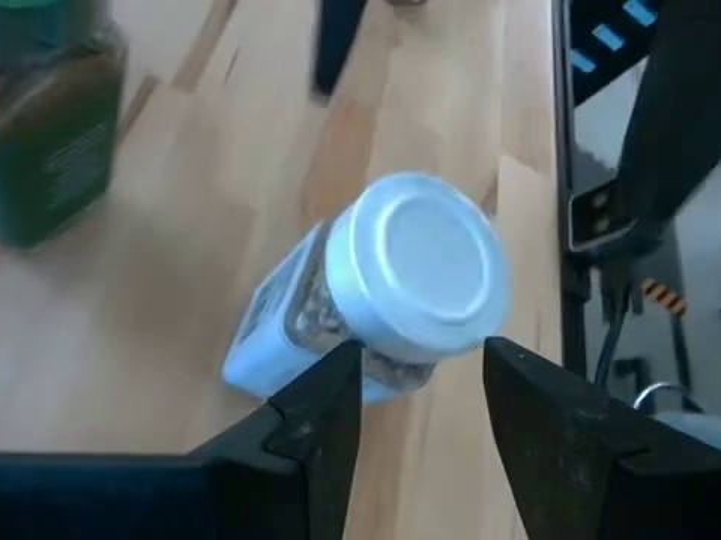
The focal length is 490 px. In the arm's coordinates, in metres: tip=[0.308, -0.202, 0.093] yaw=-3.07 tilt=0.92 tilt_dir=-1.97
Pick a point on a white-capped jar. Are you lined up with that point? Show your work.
White-capped jar: pixel (391, 279)
Where the gripper would land if lowered straight down: (417, 358)
Gap right in the image: about -0.014 m
Gap up in the image: about 0.012 m
Image right, in the arm's axes = (cos(yaw), sin(yaw)) = (cos(-3.07), sin(-3.07)) = (-0.997, -0.072)
Image up, in the arm's axes = (-sin(yaw), cos(yaw)) = (0.072, -0.997)
Move = gap right * image right + gap up * image up = -0.014 * (-0.997, -0.072) + 0.012 * (0.072, -0.997) = (0.015, -0.011) m
New position = tip + move = (0.308, -0.202) + (0.015, -0.011) = (0.323, -0.213) m
Length of the move = sqrt(0.015^2 + (-0.011)^2) = 0.019 m
Lined up (within 0.02 m)? 0.019 < 0.02, so yes
